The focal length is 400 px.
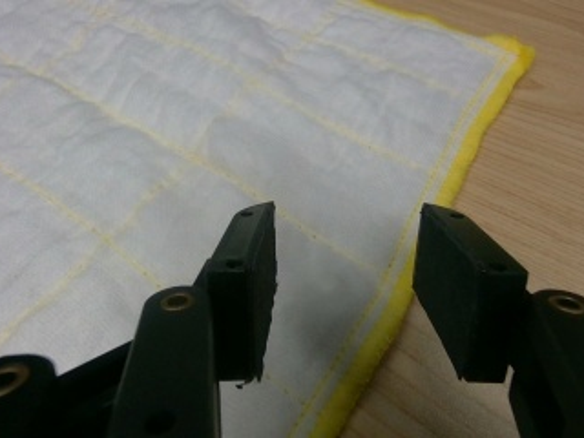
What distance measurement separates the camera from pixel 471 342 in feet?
0.236

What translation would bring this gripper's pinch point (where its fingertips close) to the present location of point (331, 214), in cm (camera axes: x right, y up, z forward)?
(0.1, 0.8, 3.1)

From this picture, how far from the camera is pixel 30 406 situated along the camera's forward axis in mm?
51

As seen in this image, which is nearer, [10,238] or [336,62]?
[10,238]

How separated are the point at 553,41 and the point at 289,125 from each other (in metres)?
0.141

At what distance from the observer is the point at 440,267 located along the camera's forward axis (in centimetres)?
8.3

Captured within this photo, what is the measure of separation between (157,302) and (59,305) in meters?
0.082

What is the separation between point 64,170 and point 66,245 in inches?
1.38

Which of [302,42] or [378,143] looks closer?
[378,143]

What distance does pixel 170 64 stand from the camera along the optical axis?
19.0 cm

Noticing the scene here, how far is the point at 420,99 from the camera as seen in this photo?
0.172m

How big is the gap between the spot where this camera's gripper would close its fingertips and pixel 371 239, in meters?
0.029

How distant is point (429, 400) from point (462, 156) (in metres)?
0.093

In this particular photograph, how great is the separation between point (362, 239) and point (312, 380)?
49 millimetres

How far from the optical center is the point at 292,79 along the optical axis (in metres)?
0.181

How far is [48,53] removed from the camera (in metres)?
0.198

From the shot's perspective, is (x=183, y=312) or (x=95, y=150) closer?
(x=183, y=312)

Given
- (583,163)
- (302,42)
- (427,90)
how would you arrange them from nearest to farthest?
(583,163) < (427,90) < (302,42)

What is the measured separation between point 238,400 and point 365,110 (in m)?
0.122

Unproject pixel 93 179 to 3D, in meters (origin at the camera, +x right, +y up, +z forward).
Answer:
(-0.077, 0.015, 0.157)

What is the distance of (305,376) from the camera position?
11.5cm

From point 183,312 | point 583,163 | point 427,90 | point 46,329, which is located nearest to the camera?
point 183,312

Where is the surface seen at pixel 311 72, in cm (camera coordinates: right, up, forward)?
(0.9, 6.8, 18.3)

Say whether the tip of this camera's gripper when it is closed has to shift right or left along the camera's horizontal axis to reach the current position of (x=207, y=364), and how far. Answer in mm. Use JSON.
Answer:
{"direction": "left", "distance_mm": 25}

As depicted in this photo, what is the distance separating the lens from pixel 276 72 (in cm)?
18.4

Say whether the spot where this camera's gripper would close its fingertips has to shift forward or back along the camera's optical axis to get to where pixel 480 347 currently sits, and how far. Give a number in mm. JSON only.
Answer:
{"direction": "back", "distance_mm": 40}

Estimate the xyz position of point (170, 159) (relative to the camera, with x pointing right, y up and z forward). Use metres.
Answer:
(-0.048, 0.024, 0.160)
